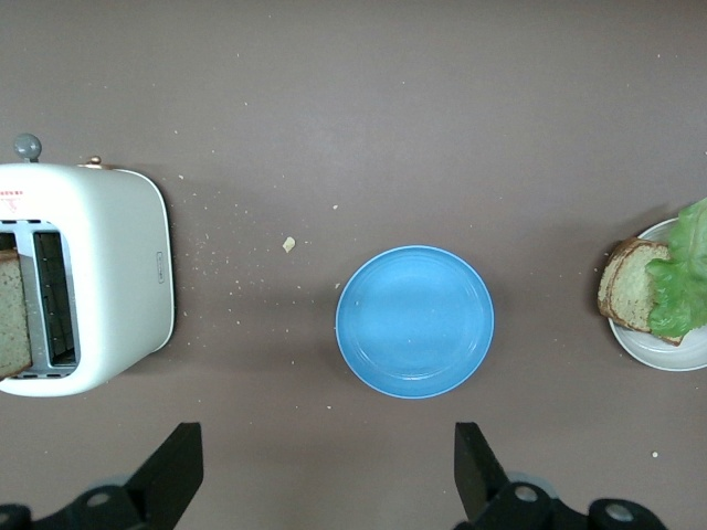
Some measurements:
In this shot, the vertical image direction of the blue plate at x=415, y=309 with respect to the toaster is down.
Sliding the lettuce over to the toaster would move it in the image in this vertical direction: up.
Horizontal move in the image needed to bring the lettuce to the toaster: left.
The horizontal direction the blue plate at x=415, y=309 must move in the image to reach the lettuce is right.
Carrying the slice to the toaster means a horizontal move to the left in the frame.
